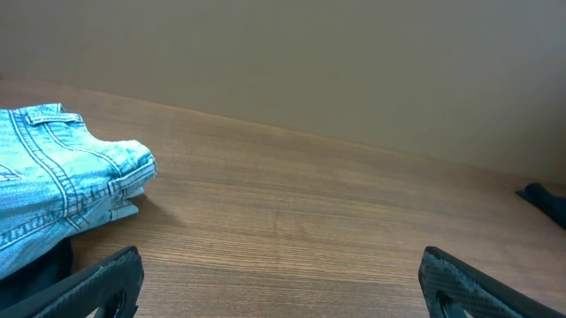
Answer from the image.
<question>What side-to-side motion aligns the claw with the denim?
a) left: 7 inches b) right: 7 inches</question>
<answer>a</answer>
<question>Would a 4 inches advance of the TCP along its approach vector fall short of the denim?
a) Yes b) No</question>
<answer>a</answer>
